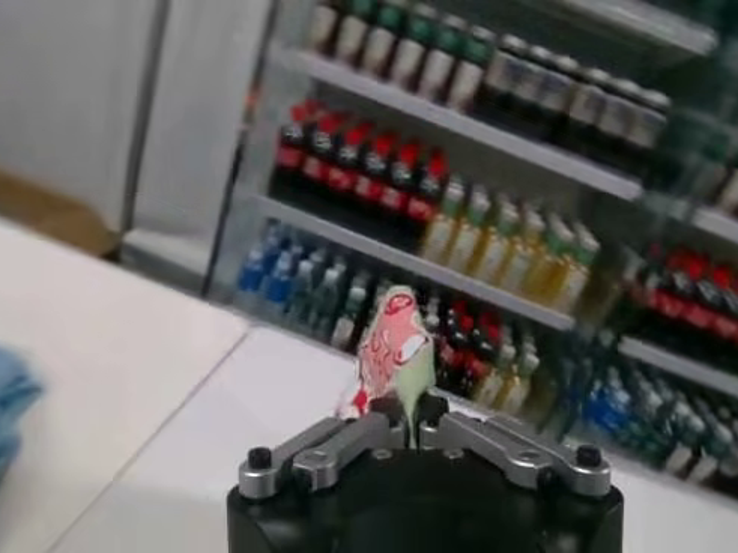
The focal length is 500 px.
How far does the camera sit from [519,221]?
1.265 metres

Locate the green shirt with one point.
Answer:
(412, 376)

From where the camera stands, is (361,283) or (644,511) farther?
(361,283)

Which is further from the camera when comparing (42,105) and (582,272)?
(42,105)

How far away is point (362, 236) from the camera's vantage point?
49.58 inches

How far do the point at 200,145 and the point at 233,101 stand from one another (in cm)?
21.9

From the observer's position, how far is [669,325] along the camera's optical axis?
4.153 ft

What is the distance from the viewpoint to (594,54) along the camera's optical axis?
1343mm

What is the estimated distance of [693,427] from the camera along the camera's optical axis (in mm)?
1304

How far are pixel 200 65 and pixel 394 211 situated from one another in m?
1.083

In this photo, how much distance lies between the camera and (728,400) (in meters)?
1.486

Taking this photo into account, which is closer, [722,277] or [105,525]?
[105,525]

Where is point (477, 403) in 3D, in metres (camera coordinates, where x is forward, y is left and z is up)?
(1.361, -0.300, -0.351)

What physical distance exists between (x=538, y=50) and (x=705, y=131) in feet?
1.320

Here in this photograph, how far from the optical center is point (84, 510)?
1.087 ft

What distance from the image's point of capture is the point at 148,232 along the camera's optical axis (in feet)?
6.902

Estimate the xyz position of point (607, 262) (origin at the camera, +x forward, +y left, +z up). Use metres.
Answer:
(1.211, -0.591, 0.035)

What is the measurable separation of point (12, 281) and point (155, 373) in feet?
0.633
